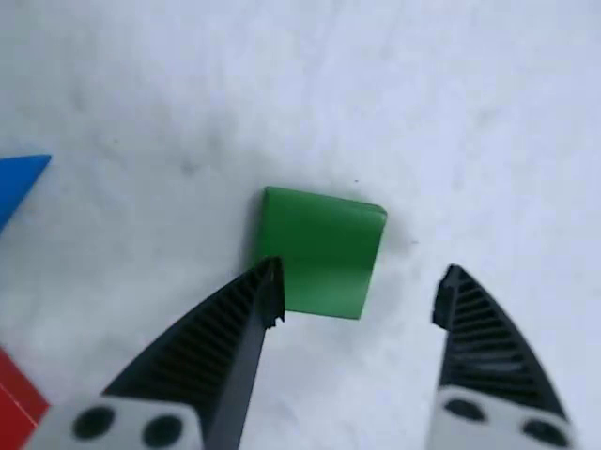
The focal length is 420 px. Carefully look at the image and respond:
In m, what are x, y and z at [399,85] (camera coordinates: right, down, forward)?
(0.025, -0.039, 0.119)

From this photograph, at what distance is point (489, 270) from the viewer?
13.5 cm

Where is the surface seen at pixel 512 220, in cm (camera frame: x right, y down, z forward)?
(6.2, -0.1, 13.2)

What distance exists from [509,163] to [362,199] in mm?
46

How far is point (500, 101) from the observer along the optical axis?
4.85 inches

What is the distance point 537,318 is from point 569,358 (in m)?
0.021

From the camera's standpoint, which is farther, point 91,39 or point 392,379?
point 392,379

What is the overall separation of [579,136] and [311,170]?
8.2 centimetres

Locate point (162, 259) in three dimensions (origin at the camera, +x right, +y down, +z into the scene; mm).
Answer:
(-43, 10, 122)

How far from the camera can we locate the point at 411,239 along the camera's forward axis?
0.130 m

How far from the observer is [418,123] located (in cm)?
12.2

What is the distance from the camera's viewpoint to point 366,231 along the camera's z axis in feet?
0.381

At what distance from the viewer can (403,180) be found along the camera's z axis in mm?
125

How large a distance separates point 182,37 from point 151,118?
22 millimetres

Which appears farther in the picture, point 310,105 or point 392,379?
point 392,379

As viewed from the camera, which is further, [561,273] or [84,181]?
[561,273]

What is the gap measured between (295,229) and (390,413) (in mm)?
75

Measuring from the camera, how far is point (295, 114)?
0.117 metres

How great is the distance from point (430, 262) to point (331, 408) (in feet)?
0.191

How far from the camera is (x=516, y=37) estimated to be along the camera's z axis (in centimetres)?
12.0

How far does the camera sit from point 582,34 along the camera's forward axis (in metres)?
0.121
